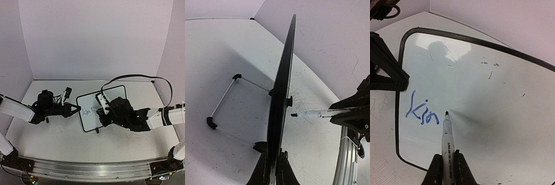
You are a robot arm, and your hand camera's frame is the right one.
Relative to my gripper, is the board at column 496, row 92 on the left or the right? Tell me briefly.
Hmm, right.
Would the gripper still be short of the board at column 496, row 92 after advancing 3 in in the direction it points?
no
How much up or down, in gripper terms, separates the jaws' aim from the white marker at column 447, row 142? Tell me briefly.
Move 0.4 in up.
